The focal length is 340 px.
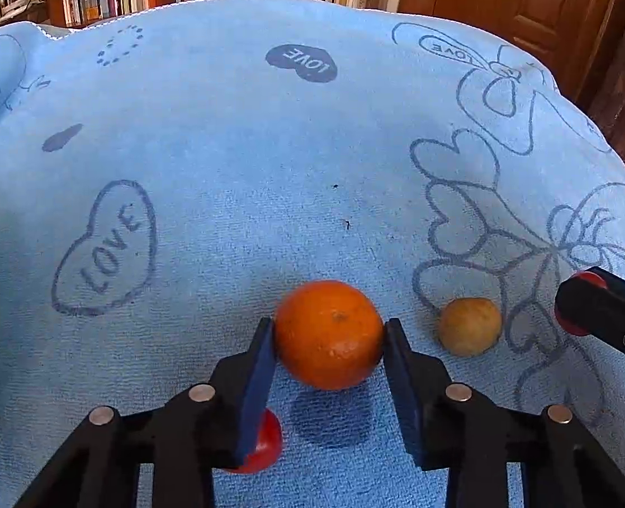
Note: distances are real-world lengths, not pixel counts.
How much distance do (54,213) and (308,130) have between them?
16.7 centimetres

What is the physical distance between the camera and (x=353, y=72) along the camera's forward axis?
10.81 inches

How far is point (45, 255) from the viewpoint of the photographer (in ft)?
0.462

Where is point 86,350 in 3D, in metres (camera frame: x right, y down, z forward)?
(-0.096, 0.042, 0.119)

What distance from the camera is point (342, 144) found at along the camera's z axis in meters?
0.209

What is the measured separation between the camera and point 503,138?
0.780 ft

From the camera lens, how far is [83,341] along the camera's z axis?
0.121 m

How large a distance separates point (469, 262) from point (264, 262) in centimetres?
10.4

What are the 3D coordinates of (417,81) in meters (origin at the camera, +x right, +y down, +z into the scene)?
(0.096, -0.158, 0.278)

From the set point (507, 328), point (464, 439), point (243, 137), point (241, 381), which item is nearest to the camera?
point (464, 439)

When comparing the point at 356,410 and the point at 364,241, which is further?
the point at 364,241

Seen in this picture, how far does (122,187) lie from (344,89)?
183 millimetres

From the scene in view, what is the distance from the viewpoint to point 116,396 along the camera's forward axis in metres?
0.112

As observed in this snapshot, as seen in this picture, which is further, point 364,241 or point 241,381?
point 364,241

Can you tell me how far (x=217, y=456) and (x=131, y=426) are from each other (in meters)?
0.026

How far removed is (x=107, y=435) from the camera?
0.198 ft

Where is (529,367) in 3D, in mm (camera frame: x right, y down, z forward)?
(101, 55, 133)

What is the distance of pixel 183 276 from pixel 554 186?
26.1cm

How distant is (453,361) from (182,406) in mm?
110

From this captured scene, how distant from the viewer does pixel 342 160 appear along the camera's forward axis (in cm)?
20.1

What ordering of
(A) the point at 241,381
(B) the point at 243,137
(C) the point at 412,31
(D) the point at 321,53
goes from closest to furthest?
(A) the point at 241,381 → (B) the point at 243,137 → (D) the point at 321,53 → (C) the point at 412,31

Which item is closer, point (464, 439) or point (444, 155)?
point (464, 439)

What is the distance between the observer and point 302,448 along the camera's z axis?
11.1 centimetres
